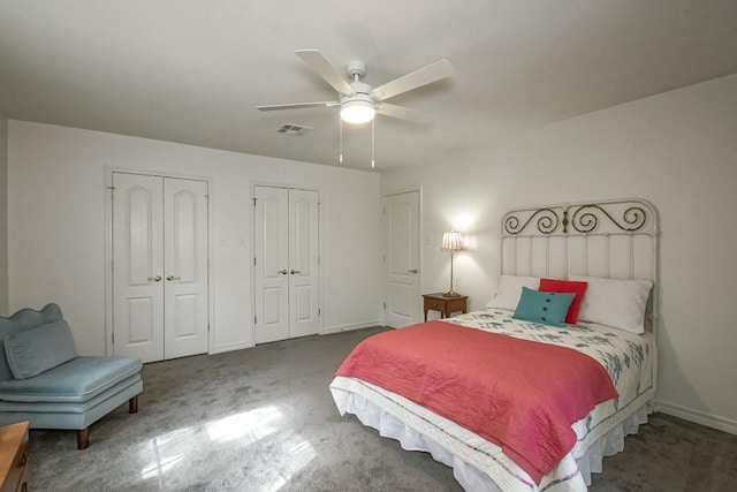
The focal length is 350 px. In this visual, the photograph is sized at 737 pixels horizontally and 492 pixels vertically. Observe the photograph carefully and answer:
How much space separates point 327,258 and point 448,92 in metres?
3.14

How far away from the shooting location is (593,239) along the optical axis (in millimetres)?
3244

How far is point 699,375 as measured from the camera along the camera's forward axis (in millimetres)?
2664

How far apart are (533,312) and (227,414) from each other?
2.66 metres

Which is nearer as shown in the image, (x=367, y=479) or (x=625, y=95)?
(x=367, y=479)

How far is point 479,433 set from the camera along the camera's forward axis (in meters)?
1.83

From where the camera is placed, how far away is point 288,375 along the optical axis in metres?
3.64

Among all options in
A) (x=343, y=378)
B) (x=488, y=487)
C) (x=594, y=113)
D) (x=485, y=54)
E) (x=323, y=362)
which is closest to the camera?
(x=488, y=487)

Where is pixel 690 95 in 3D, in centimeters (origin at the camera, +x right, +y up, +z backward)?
(245, 115, -268)

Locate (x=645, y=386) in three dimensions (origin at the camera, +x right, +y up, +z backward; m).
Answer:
(2.06, -1.05, -2.63)

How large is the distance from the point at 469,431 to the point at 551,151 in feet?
9.38

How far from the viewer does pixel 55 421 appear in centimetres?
229

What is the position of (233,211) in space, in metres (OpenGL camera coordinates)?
(-1.73, 0.44, -4.50)

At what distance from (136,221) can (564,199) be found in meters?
4.54

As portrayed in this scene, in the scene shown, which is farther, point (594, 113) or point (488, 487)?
point (594, 113)

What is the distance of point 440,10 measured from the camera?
70.5 inches

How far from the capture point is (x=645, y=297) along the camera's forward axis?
9.14 feet

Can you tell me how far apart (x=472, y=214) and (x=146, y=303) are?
3.94 metres

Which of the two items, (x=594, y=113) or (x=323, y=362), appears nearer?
(x=594, y=113)

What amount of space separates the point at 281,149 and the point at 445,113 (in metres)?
2.13

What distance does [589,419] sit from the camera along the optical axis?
194 centimetres

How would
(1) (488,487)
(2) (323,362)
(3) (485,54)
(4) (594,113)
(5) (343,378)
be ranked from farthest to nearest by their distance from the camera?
(2) (323,362) > (4) (594,113) > (5) (343,378) > (3) (485,54) > (1) (488,487)

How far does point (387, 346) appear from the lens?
8.32ft
